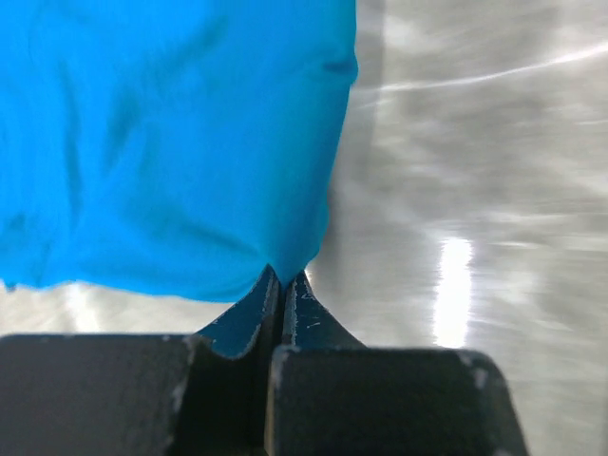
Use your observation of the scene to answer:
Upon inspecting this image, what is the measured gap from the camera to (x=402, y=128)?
0.19 meters

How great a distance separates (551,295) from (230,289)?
163mm

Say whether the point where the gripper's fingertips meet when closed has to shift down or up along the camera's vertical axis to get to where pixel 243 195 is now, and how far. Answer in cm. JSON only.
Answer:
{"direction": "up", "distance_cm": 3.6}

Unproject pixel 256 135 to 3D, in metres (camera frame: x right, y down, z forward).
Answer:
(-0.024, -0.049, 0.190)

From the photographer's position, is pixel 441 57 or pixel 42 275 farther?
pixel 42 275

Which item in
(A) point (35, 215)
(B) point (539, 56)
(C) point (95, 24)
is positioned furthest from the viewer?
(A) point (35, 215)

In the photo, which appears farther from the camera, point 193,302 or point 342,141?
point 193,302

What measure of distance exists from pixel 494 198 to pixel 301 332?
0.479 feet

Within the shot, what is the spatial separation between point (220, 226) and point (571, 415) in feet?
0.67

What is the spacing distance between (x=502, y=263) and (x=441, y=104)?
86mm

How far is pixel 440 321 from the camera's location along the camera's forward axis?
7.64 inches

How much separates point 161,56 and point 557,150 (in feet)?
0.67

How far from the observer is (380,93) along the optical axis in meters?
0.19

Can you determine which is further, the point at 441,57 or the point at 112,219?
the point at 112,219

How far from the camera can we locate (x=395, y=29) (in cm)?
18.6

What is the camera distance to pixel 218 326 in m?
0.09

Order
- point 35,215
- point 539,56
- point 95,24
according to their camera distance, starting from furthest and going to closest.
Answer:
point 35,215 > point 95,24 > point 539,56

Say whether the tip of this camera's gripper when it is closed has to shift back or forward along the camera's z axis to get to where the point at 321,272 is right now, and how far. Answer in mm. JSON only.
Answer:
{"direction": "forward", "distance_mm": 54}

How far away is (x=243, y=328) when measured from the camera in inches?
3.33

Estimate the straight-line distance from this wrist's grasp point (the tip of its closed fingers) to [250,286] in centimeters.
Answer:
4.8

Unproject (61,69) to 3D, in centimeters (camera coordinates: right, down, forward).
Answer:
(-13.4, -8.9, 20.4)

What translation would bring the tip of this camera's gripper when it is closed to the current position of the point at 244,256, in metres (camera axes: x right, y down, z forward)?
(-0.024, -0.004, 0.041)

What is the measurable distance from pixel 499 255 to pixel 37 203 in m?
0.26

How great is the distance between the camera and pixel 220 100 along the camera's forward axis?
193mm

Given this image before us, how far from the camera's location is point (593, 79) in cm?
17.3

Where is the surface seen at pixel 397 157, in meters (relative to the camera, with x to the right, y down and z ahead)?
(0.049, -0.038, 0.191)

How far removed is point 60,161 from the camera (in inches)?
8.23
